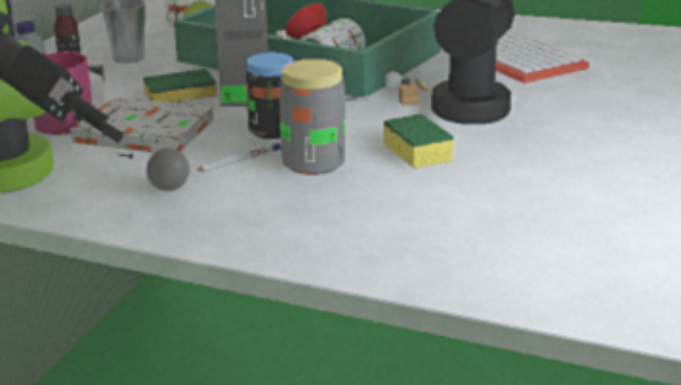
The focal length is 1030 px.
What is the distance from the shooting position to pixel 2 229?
4.090ft

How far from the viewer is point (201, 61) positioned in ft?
5.772

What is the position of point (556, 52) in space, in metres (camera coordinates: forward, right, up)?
(1.745, 0.353, 0.232)

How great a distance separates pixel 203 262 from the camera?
3.796 ft

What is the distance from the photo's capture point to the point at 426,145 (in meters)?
1.370

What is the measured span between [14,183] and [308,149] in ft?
1.276

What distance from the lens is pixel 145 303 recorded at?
8.009ft

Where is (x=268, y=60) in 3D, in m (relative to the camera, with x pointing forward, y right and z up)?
(1.448, -0.102, 0.188)

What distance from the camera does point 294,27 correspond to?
1.739 metres

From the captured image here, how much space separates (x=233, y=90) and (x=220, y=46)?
73mm

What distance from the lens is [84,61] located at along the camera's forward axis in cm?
148.8

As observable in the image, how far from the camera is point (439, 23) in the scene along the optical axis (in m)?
1.471
